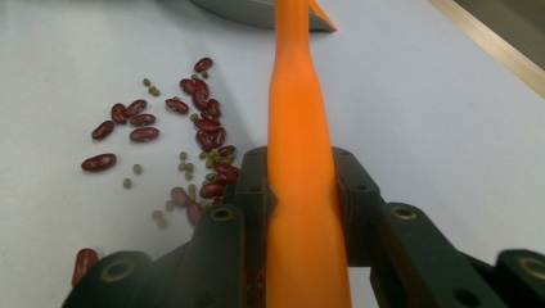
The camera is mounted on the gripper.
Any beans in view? yes
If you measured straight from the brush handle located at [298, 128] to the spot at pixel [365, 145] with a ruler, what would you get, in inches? about 4.9 in
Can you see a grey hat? no
